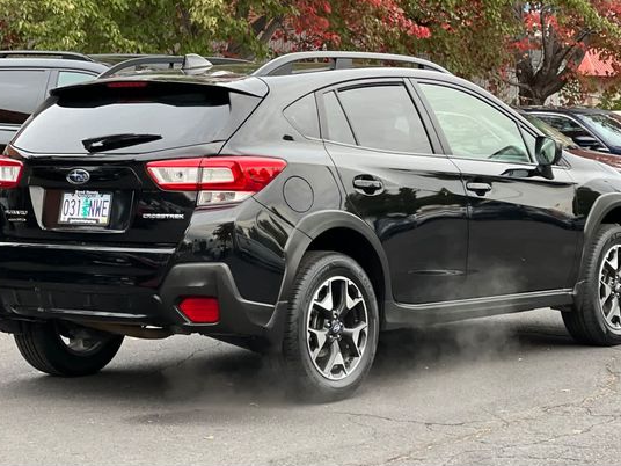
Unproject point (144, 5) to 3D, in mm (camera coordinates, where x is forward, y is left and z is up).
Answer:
(19216, 2258, 3092)

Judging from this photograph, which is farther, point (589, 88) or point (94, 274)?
point (589, 88)

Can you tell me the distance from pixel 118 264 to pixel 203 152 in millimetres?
653

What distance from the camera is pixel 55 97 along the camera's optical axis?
7384 mm

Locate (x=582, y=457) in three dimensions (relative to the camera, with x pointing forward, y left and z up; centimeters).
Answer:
(586, -112, -92)

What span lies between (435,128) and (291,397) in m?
1.77

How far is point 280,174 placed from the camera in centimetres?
672

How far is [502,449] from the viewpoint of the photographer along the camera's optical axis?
19.7ft

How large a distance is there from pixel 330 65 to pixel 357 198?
938 millimetres

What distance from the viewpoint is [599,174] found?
888 cm

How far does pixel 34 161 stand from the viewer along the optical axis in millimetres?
6973

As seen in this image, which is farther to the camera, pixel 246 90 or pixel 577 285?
pixel 577 285

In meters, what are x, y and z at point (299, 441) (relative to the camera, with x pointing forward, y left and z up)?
(6.21, 0.05, -0.91)

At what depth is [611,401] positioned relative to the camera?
7099mm

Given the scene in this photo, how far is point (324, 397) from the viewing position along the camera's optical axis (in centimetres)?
694

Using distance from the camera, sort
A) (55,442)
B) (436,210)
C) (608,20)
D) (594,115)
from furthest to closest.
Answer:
(608,20) → (594,115) → (436,210) → (55,442)

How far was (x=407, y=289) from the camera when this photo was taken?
7442 millimetres

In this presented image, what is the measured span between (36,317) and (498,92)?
2466cm

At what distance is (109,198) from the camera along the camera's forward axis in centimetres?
671

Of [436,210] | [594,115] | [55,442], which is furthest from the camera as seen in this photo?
[594,115]

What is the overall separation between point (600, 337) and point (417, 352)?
1148mm

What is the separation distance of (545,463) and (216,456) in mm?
1351
